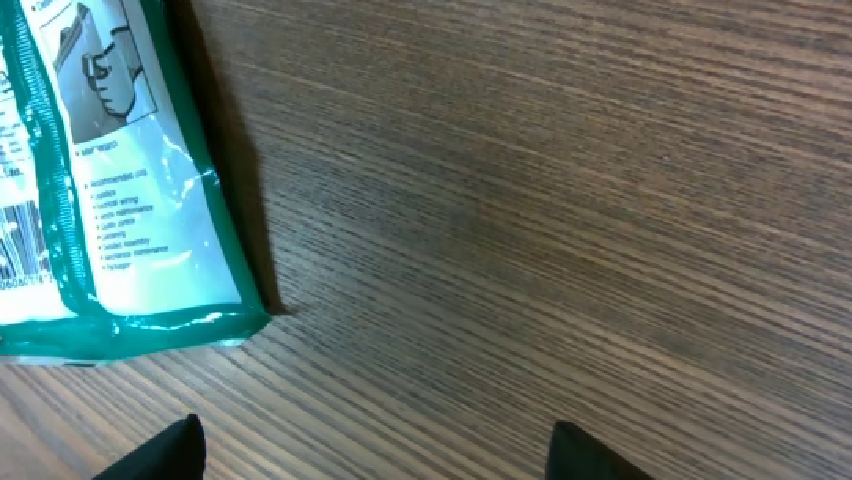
- the barcode camera depth: 191 mm
- sideways alignment to the barcode: 139 mm left
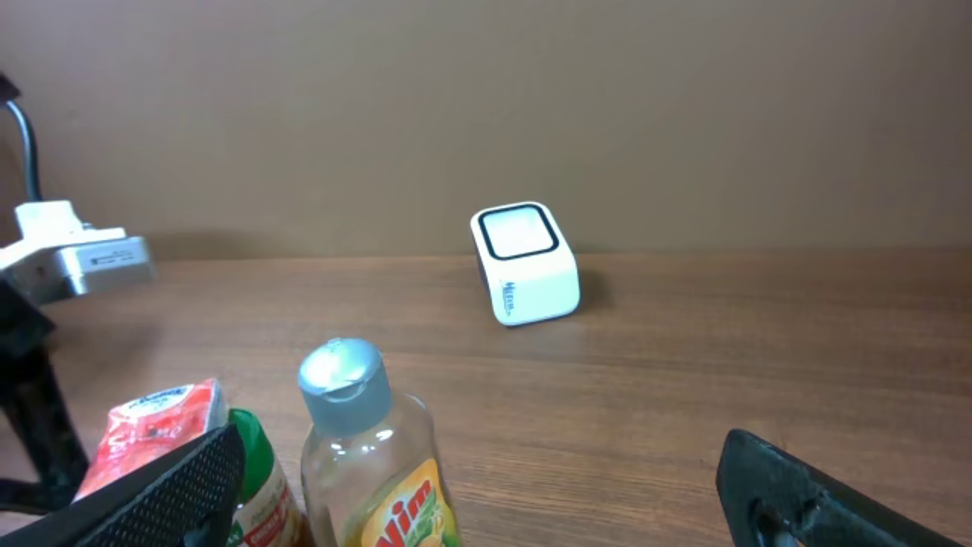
- the bottle @ (375, 494) camera depth: 186 mm
- sideways alignment to the bottle @ (375, 494): 40 mm left
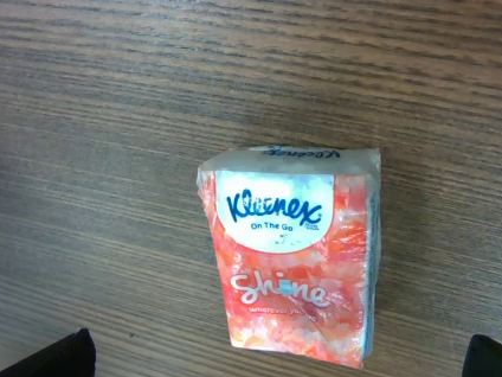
- the packet @ (289, 196) camera depth: 106 mm
- sideways alignment to the packet @ (289, 196): 3 mm right
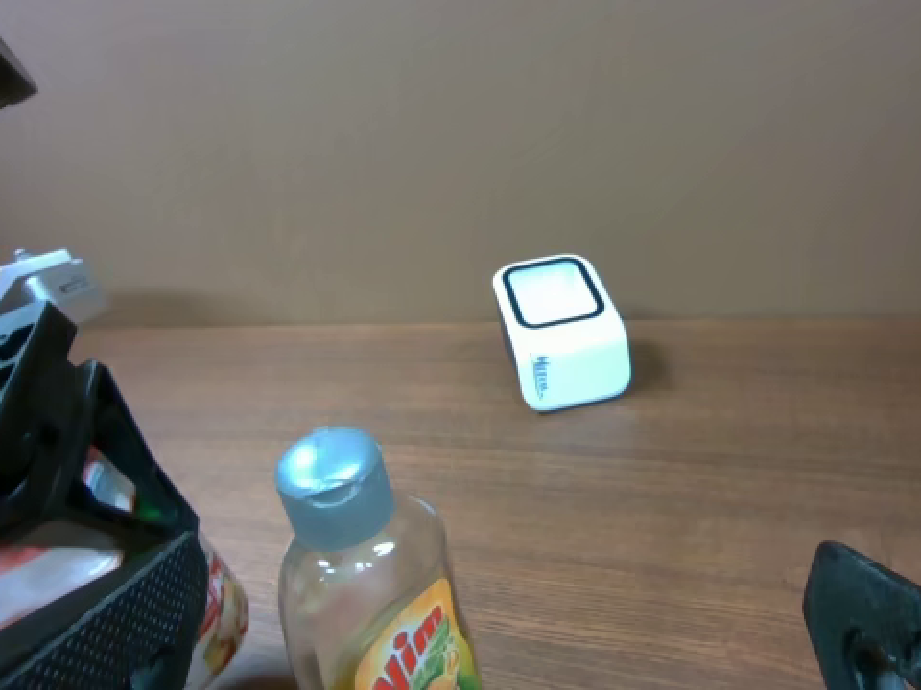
- the bottle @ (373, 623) camera depth: 186 mm
- sideways alignment to the bottle: 40 mm left
